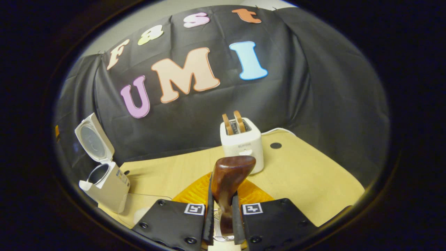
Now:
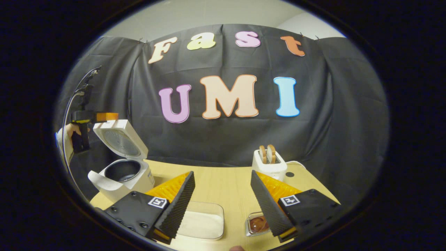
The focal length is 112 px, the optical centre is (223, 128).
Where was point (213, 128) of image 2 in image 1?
[177, 111]
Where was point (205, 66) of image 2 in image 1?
[155, 54]
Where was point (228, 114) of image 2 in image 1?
[186, 92]
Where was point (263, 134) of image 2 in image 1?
[232, 103]
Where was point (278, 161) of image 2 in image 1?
[249, 128]
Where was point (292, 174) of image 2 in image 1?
[279, 145]
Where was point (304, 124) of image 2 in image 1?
[277, 83]
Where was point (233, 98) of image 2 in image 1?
[188, 74]
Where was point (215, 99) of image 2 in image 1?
[169, 80]
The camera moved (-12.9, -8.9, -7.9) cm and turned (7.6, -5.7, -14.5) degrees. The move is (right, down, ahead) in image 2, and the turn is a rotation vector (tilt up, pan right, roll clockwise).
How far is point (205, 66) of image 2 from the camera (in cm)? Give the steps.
Same point in image 1: (155, 54)
Lens distortion: too large to triangulate
Estimated depth ≈ 67.5 cm
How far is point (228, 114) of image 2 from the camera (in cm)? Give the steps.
Same point in image 1: (186, 92)
Lens distortion: too large to triangulate
Estimated depth ≈ 72.0 cm
